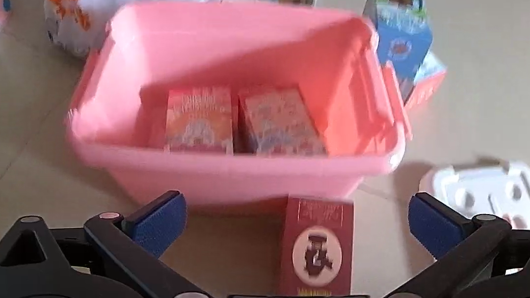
Q: Going by the image alone, is the white container at <507, 190> on the right or the left of the maroon box at <316, 265>?
A: Right
Q: can you tell me if the white container at <507, 190> is down or up from the pink plastic bin at <158, 46> in the picture?
A: Down
Q: To put the white container at <507, 190> where the pink plastic bin at <158, 46> is, should it go right or left in the photo?
A: Left
Q: Robot gripper fingers open to 100 millimetres: is the pink plastic bin at <158, 46> too wide to fit between them?
A: Yes
Q: Starting from the maroon box at <316, 265>, which way in the image do you go to reach the white container at <507, 190>: up or down?
A: Up
Q: Is the white container at <507, 190> closer to the camera than the maroon box at <316, 265>? Answer closer if so, farther if not.
A: Farther
